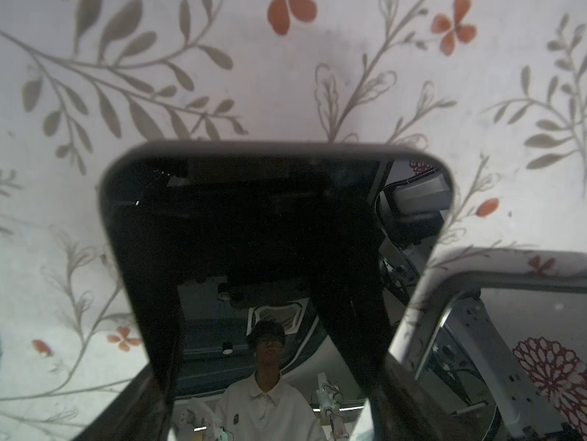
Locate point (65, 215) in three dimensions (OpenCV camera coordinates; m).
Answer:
(-0.074, -0.002, 0.074)

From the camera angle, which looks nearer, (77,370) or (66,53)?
(66,53)

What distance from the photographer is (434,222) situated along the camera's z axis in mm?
92

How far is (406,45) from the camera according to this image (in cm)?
7.0

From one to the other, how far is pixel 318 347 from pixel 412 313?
0.042m

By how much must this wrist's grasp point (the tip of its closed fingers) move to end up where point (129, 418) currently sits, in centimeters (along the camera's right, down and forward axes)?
(-3.0, -0.6, -3.8)

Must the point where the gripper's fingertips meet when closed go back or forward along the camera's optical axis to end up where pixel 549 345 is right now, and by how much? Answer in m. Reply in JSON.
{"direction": "forward", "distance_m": 0.023}

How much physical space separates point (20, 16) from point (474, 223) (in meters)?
0.147

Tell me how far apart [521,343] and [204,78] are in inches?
6.29

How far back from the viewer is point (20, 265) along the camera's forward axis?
3.08 inches

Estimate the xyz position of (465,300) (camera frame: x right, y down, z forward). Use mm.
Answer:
(63, 28, 97)

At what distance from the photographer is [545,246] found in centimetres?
10.1

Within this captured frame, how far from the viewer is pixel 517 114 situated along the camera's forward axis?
81 mm

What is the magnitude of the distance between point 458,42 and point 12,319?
0.174m

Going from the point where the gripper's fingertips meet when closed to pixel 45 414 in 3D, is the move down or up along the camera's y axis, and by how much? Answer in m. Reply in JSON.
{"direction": "down", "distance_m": 0.034}

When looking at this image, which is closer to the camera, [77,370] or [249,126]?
[249,126]

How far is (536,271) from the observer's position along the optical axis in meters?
0.105

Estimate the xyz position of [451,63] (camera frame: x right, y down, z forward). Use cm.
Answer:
(4.4, -4.2, 7.3)

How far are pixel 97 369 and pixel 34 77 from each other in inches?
4.10

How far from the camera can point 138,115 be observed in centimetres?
6.7

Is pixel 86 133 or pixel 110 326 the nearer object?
pixel 86 133

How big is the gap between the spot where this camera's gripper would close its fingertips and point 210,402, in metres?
0.035

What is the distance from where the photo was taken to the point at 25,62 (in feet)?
0.194

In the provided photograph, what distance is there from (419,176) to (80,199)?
0.110 metres

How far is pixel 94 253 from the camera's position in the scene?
0.263 feet
